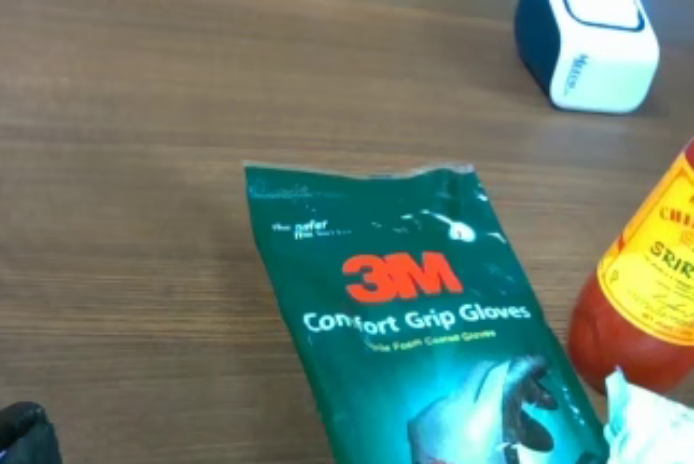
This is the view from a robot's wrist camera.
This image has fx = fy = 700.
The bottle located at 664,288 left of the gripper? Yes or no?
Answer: No
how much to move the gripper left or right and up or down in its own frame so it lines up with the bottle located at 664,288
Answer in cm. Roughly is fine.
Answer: Right by 12 centimeters, then down by 10 centimeters
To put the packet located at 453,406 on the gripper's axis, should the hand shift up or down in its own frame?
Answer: Down
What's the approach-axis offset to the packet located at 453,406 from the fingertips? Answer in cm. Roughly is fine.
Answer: 14 centimeters
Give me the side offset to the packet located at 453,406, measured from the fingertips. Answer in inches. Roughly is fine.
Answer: Right by 1 inch
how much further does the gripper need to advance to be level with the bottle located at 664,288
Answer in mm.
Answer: 181 millimeters
